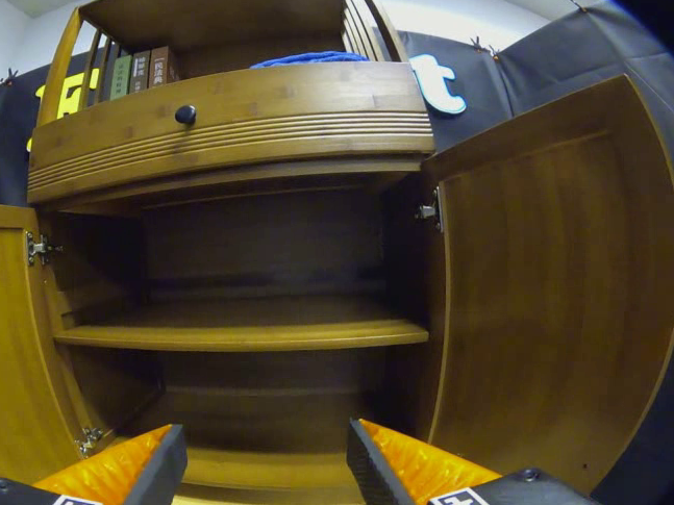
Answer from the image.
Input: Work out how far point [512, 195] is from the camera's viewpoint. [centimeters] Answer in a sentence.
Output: The distance between the lens and point [512, 195] is 23.1 cm.
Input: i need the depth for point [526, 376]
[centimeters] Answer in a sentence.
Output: Point [526, 376] has a depth from the camera of 21.1 cm.
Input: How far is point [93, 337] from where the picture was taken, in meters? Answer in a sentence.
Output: The distance from the camera to point [93, 337] is 0.364 m.
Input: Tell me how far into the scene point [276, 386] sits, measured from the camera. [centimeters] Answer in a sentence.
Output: Point [276, 386] sits 72.8 cm from the camera.
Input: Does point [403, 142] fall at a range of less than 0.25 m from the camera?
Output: Nope
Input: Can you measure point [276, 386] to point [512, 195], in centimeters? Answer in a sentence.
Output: The real-world distance between point [276, 386] and point [512, 195] is approximately 70.1 cm.
